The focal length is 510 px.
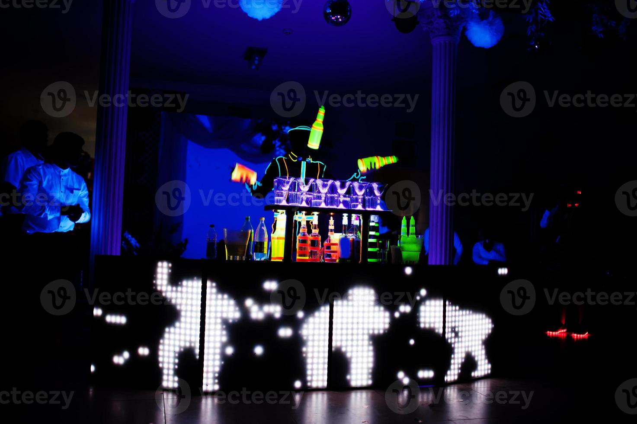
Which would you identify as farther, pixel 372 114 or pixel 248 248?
pixel 372 114

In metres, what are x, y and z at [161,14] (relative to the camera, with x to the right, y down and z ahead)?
(-2.02, -2.54, 6.54)

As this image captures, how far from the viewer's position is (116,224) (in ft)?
15.0

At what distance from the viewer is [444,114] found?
5.57m

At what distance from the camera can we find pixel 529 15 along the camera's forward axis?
585 cm

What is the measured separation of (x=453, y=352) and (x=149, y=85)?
7.92 metres

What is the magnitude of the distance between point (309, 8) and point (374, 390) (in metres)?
4.64

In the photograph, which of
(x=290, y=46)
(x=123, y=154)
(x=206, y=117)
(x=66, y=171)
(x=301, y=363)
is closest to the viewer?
(x=301, y=363)

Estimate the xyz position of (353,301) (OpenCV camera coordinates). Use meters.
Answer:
(0.26, 0.66, 3.77)

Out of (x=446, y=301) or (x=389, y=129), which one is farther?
(x=389, y=129)

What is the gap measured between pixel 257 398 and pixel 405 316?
1258 mm

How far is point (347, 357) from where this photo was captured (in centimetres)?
375

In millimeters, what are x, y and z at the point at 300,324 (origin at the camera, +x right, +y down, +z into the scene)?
(-127, 808, 3654)

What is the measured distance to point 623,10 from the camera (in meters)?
5.70

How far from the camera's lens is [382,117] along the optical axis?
1066cm

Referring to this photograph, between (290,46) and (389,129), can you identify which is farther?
(389,129)

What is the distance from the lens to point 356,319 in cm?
376

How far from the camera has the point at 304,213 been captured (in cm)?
406

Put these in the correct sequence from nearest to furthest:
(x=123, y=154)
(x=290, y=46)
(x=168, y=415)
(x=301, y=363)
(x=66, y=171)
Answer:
(x=168, y=415), (x=301, y=363), (x=123, y=154), (x=66, y=171), (x=290, y=46)

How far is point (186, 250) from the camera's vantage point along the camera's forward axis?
31.2 feet

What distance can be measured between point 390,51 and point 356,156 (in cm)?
306

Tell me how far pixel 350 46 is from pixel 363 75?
4.94ft

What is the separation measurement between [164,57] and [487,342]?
267 inches
